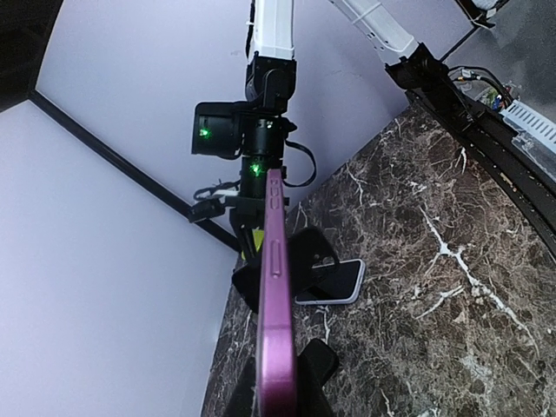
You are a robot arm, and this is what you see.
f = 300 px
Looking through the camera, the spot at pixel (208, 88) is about 0.737m away.
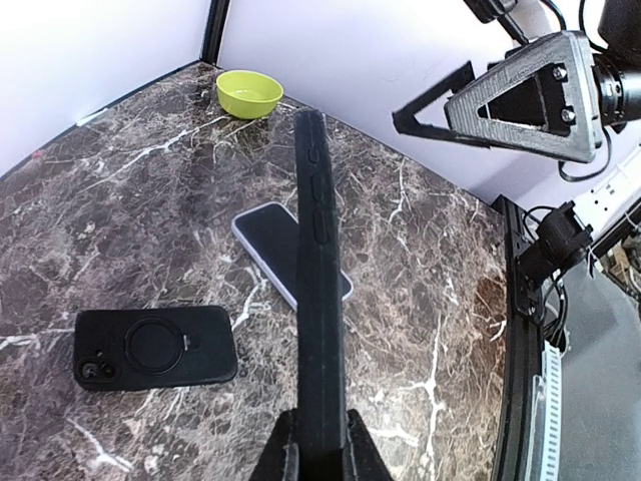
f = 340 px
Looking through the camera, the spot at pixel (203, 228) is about 0.382m away.
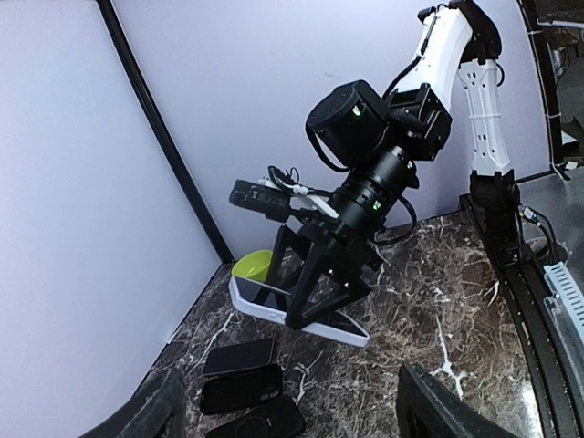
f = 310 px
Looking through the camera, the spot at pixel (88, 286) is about 0.559m away.
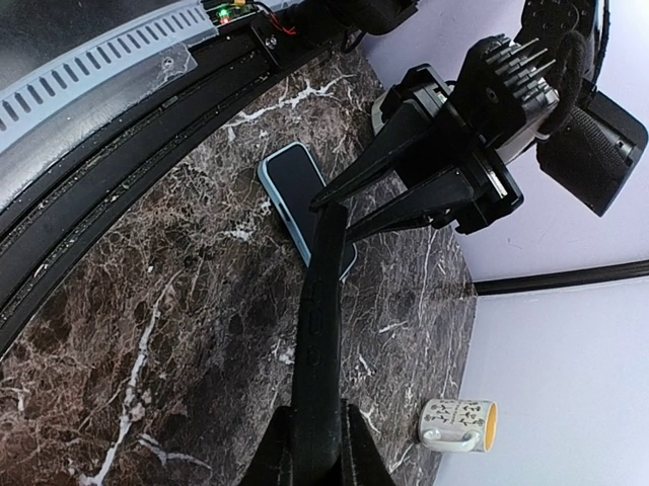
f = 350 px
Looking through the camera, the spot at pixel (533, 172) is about 0.610m away.
